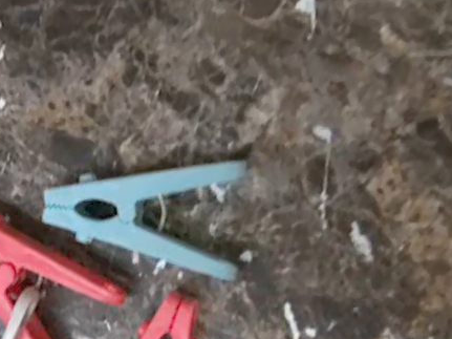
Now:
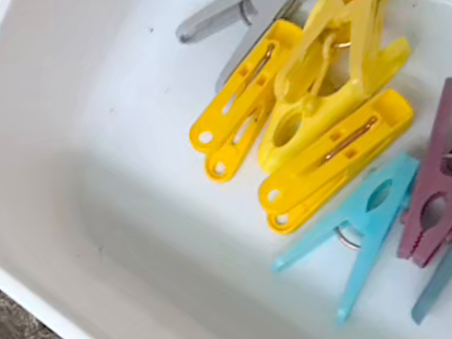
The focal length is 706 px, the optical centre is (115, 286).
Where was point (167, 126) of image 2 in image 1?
out of view
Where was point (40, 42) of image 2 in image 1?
out of view
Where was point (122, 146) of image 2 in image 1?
out of view
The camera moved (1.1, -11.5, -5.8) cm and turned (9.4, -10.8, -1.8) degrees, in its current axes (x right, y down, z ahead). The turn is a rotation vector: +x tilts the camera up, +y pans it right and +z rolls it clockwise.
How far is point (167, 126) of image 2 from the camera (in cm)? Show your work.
Same point in image 1: out of view, so can't triangulate
Estimated depth ≈ 27.3 cm
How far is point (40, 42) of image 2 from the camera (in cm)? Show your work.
Same point in image 1: out of view, so can't triangulate
Estimated depth ≈ 25.0 cm
